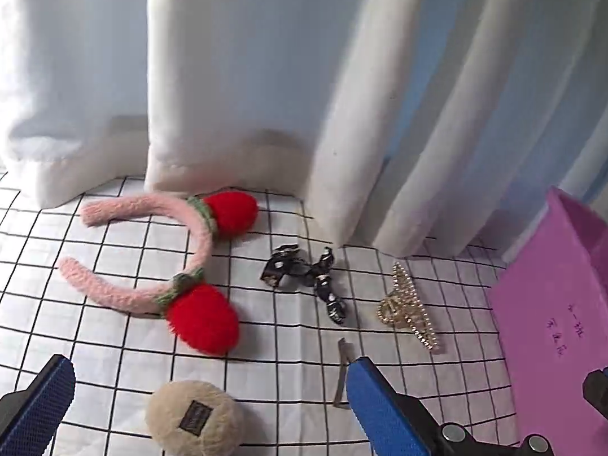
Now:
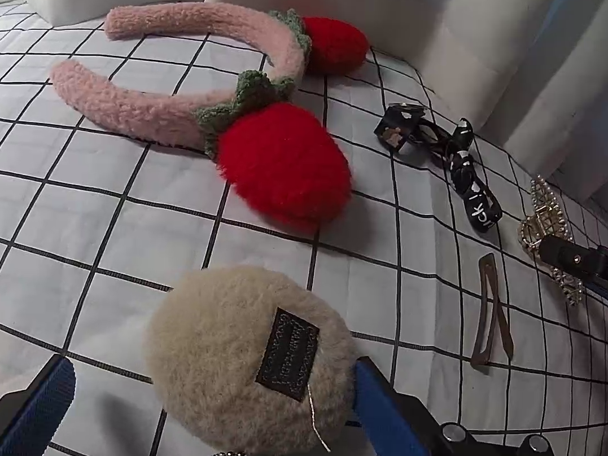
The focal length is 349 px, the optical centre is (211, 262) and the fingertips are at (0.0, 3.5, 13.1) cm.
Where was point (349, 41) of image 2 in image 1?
[243, 214]
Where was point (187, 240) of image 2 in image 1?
[160, 368]
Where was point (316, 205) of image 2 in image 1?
[222, 343]
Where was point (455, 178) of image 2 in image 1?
[319, 293]
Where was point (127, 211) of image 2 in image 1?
[126, 356]
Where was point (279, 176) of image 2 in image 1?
[200, 333]
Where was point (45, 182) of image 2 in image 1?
[75, 342]
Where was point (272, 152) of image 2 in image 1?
[195, 320]
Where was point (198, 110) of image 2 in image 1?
[155, 298]
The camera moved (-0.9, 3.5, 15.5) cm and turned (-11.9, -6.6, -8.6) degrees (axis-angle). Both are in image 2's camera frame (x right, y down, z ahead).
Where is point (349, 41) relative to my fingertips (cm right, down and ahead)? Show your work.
In image 1: (243, 214)
Lens distortion: too large to triangulate
Depth ≈ 19.6 cm
Right of the camera ≈ 9.8 cm
Down from the camera ≈ -15.6 cm
From the fingertips = (right, down, depth) − fingertips = (9.8, -15.6, 19.6) − (0.0, 3.5, 13.1) = (9.8, -19.1, 6.5) cm
Would the fingertips close on that exact spot? no
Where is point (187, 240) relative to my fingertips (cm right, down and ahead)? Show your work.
In image 1: (160, 368)
Lens distortion: too large to triangulate
Depth ≈ 15.5 cm
Right of the camera = (x − centre x) × depth / focal length = (187 − 211) × 15.5 / 349 = -1.1 cm
Down from the camera = (y − centre y) × depth / focal length = (240 − 262) × 15.5 / 349 = -1.0 cm
From the fingertips = (right, down, depth) − fingertips = (-1.1, -1.0, 15.5) − (0.0, 3.5, 13.1) = (-1.1, -4.5, 2.4) cm
Would the fingertips close on that exact spot? no
